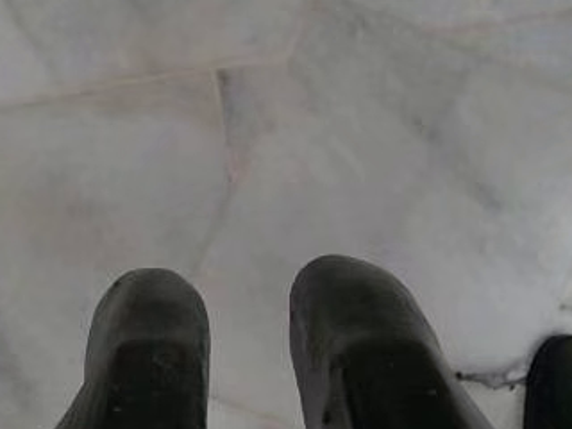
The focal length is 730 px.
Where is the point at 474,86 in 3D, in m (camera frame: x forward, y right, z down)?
(0.699, 0.170, -0.116)

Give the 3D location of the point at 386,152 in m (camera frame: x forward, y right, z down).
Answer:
(0.682, 0.090, -0.055)

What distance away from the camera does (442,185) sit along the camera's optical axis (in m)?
0.68

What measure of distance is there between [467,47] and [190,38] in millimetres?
255

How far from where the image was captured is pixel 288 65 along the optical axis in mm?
684

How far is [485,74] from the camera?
27.63 inches

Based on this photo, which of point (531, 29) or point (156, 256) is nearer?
point (156, 256)

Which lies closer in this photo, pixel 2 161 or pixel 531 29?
pixel 2 161

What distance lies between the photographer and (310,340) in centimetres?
8.8

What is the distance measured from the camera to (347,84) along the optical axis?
2.254 feet

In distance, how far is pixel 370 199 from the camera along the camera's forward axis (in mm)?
675

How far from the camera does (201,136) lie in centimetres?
66.7

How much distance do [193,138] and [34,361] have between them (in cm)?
25.0

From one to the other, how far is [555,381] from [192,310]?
62.0 centimetres

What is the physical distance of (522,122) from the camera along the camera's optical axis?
0.70 meters

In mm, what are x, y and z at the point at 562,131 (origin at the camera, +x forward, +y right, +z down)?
(702, 249, -75)

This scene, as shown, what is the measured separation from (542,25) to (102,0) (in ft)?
1.34

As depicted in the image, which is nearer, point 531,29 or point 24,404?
point 24,404

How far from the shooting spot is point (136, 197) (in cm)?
65.5

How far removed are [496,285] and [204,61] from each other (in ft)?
1.10

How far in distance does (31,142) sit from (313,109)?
26.1 centimetres
